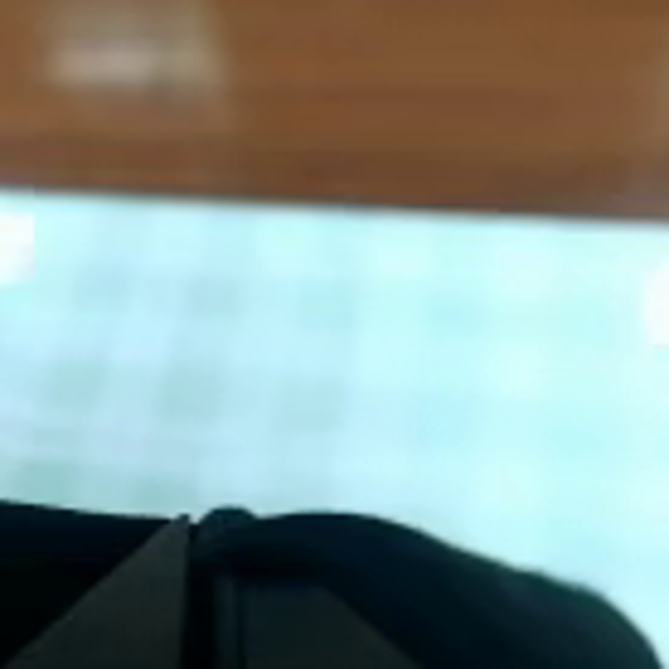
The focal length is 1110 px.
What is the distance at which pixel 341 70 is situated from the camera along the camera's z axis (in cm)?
114.0

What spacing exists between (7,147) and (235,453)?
57.4 centimetres

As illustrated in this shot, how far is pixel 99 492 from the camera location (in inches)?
25.99

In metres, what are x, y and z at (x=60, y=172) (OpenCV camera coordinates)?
(-0.272, -0.162, 1.084)

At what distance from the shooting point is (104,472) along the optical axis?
0.667m

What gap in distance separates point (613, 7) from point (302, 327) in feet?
2.050

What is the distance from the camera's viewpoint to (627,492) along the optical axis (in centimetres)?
64.7

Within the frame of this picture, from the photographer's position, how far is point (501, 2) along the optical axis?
1.173 m

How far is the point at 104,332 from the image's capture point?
722mm

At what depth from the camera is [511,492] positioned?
650mm

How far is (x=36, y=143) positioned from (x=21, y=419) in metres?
0.495

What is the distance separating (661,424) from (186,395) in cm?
28.0

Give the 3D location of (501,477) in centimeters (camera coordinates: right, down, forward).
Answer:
(9.5, 8.2, 65.5)

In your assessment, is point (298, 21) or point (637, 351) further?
point (298, 21)

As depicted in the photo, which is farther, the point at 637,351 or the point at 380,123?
the point at 380,123

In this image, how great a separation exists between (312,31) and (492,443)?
0.640 m

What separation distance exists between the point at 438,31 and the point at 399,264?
50.3 centimetres

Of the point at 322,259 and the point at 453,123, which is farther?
the point at 453,123

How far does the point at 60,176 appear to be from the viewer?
1081mm

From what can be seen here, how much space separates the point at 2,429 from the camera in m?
0.688

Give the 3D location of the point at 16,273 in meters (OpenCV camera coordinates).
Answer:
(-0.220, -0.042, 0.753)
